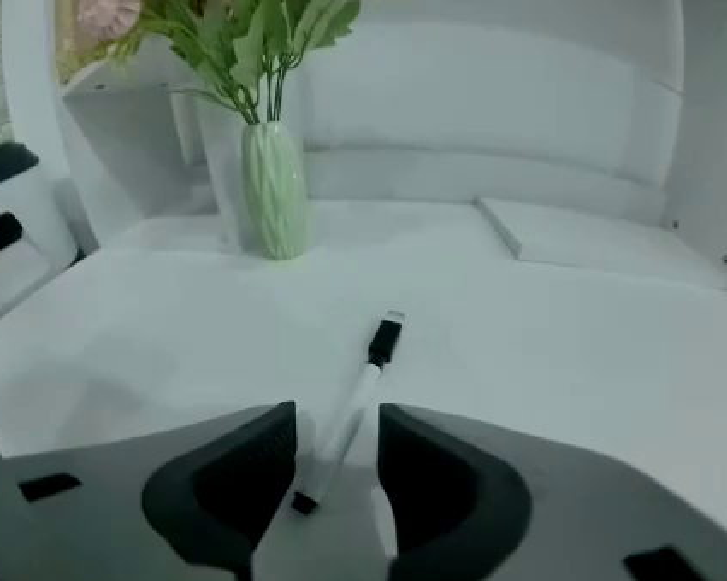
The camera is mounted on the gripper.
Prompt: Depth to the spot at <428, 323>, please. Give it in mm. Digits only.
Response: 182

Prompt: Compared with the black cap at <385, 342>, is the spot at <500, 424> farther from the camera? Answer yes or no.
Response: No

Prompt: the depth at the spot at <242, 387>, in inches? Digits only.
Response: 5.3

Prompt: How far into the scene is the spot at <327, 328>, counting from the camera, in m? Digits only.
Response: 0.176

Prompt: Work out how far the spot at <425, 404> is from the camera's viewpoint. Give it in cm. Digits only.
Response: 13.2

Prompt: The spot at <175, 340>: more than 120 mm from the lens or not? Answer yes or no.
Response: Yes

